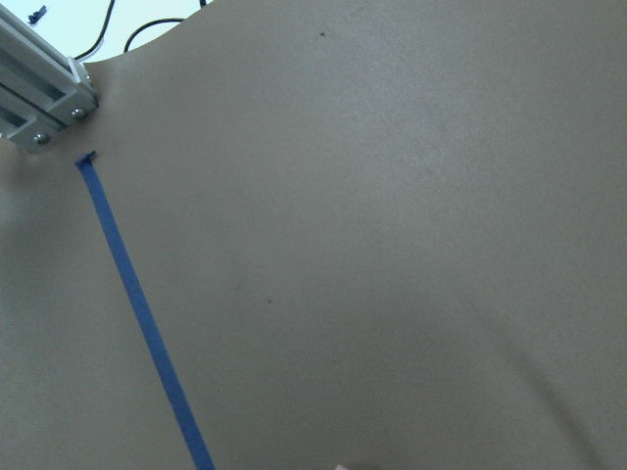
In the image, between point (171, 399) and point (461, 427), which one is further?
point (171, 399)

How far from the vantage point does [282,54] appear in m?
0.305

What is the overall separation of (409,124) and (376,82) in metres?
0.037

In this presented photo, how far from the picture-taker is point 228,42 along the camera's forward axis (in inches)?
12.52

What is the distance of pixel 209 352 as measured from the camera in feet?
0.864

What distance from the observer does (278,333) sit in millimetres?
257

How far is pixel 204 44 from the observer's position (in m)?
0.323

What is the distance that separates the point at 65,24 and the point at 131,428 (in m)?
0.463

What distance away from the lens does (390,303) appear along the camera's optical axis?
0.808 ft

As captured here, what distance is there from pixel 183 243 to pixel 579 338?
22.6 cm

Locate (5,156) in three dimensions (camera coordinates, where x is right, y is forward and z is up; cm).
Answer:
(-23.3, 34.0, 5.8)

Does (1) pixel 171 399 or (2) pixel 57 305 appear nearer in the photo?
(1) pixel 171 399

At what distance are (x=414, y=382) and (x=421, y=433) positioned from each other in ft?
0.080

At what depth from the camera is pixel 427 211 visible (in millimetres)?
254

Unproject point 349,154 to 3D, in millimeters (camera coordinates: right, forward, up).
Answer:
(21, 274, 48)

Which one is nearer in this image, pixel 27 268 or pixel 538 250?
pixel 538 250

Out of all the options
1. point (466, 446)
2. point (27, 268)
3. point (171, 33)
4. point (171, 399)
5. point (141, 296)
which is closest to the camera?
point (466, 446)

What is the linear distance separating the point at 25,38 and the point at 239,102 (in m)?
0.133

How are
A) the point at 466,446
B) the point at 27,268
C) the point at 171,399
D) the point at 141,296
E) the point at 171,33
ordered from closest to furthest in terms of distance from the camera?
the point at 466,446 < the point at 171,399 < the point at 141,296 < the point at 27,268 < the point at 171,33

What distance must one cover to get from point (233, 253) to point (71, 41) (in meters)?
0.388

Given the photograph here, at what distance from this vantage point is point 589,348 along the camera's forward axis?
217 millimetres

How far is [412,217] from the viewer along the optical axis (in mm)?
255

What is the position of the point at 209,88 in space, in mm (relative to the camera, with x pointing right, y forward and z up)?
(-73, 312, 100)
